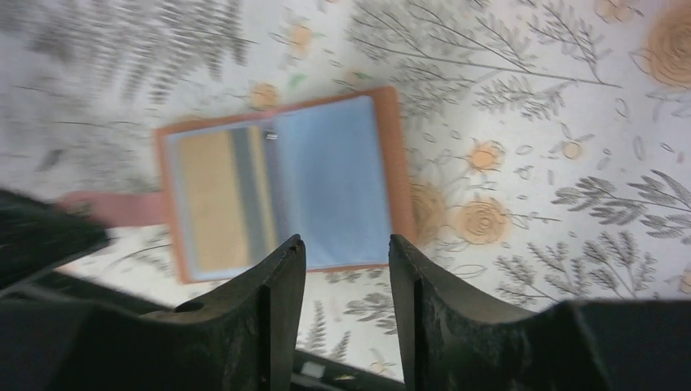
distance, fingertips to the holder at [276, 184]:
8.3 centimetres
